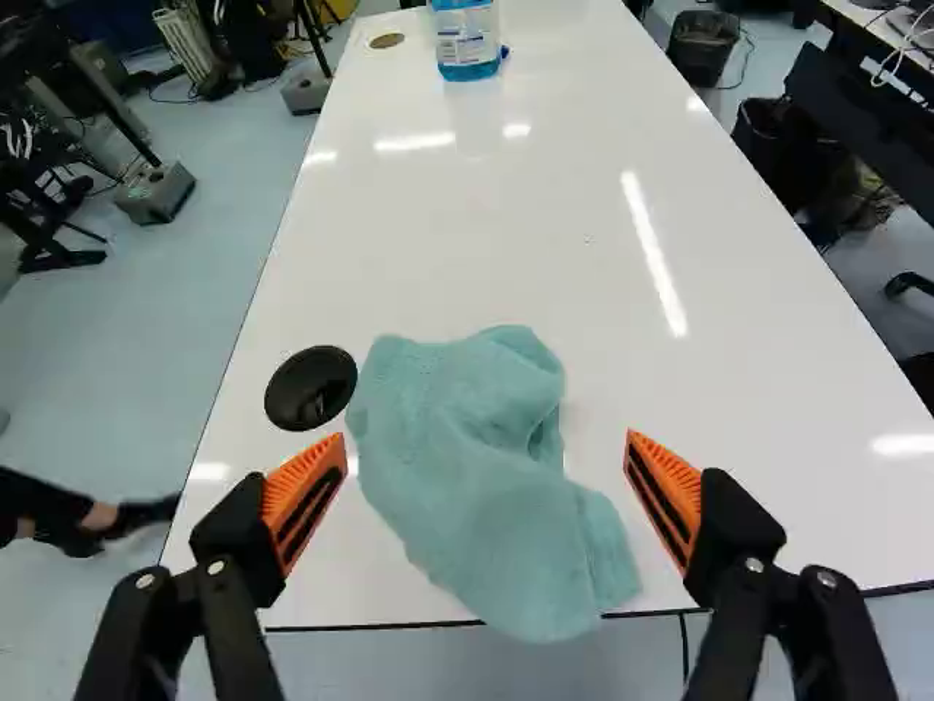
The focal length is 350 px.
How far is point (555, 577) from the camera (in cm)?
19.6
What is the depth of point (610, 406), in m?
0.28
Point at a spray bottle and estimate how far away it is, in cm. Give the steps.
Pixel: (469, 41)
Endpoints: (435, 42), (499, 34)
Span in pixels = √((499 − 435)² + (42 − 34)²) = 64 px
Physical span ≈ 10.4 cm
Distance = focal length × physical span / span in pixels = 350 × 10.4 / 64 = 56.9 cm
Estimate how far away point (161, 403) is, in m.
1.27
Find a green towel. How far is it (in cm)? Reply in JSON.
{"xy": [469, 475], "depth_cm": 21.8}
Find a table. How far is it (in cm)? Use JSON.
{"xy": [469, 235], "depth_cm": 40.3}
